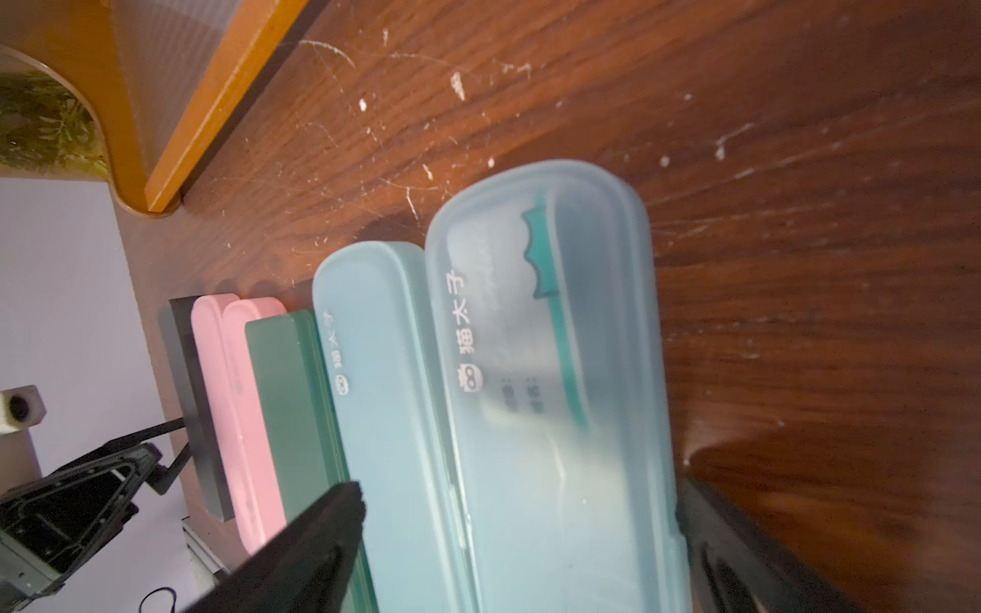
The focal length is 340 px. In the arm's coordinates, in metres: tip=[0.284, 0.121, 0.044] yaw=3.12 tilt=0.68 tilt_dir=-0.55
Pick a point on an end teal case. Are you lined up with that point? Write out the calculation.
End teal case: at (284, 341)
Spot straight below the gripper: (529, 480)
Offset right in the image ~ -0.148 m
Offset up in the image ~ 0.022 m
Image right, in the arm's axes = (cos(yaw), sin(yaw)) = (cos(3.12), sin(3.12)) = (-1.000, 0.022)
Image up, in the arm's axes = (-sin(yaw), cos(yaw)) = (-0.022, -1.000)
Move = offset right * image right + offset up * image up = -0.148 * (-1.000, 0.022) + 0.022 * (-0.022, -1.000) = (0.148, -0.025) m
New position = tip + move = (0.284, 0.121) + (0.148, -0.025) = (0.432, 0.096) m
Distance to move = sqrt(0.148**2 + (-0.025)**2) = 0.150 m
Lined up (within 0.02 m)? 0.150 >= 0.02, so no
